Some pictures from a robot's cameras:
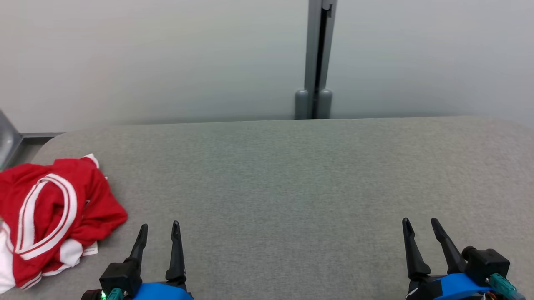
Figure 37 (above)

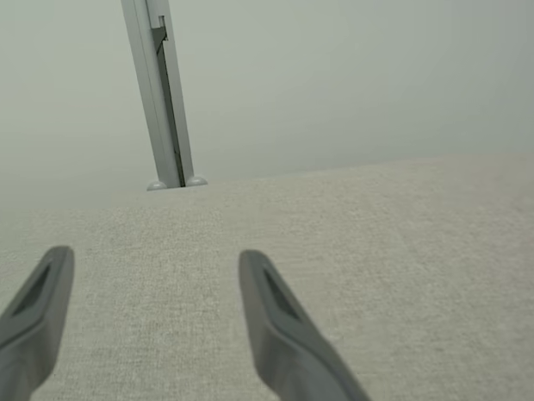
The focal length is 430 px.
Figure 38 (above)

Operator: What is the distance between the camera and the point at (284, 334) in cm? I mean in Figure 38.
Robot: approximately 8.2 cm
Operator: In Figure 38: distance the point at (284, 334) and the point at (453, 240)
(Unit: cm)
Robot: approximately 25.8 cm
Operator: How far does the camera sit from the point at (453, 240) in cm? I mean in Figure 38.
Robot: approximately 31.3 cm
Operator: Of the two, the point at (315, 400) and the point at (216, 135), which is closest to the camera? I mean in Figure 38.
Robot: the point at (315, 400)
